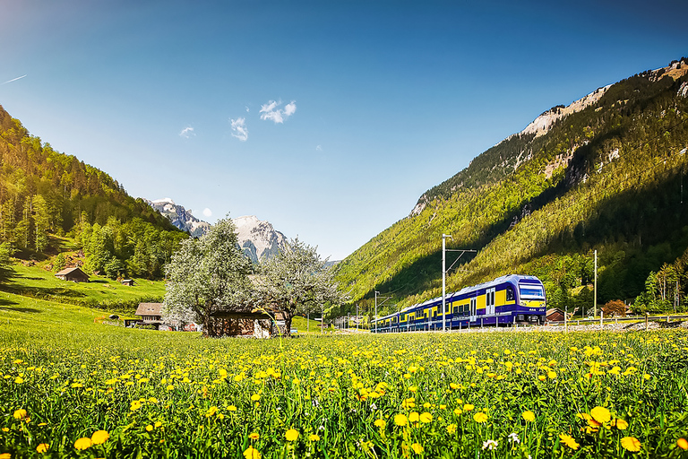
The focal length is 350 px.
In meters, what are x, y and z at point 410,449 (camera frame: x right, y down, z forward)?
(0.34, 1.11, 1.78)

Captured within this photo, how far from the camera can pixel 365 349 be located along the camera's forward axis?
753 cm

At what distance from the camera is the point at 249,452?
1.46 metres

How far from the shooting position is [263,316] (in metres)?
28.4

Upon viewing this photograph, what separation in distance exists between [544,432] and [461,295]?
1381 inches

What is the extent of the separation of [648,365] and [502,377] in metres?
2.50

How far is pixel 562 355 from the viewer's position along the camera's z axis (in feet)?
18.4

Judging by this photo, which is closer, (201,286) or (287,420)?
(287,420)

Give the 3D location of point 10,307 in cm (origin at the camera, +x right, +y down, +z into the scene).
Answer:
(-4549, 1069, 4812)

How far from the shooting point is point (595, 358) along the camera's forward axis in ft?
17.1

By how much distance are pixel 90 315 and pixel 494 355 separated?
71.2 m

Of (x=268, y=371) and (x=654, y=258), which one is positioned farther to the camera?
(x=654, y=258)

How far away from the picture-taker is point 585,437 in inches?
82.0

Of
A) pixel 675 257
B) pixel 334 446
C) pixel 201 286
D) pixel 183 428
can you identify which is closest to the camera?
pixel 334 446

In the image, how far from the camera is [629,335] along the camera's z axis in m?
9.78

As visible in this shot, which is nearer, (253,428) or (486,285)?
(253,428)

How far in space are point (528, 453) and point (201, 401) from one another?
2.59 metres

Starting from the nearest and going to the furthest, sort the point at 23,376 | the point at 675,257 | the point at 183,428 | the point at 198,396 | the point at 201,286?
1. the point at 183,428
2. the point at 198,396
3. the point at 23,376
4. the point at 201,286
5. the point at 675,257

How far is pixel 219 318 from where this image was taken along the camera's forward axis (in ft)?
91.6

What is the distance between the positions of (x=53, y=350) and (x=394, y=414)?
9960mm

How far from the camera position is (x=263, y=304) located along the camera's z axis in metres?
28.2

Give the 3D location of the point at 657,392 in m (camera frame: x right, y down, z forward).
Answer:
(2.69, 1.39, 3.02)

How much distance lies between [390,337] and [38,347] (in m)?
12.4
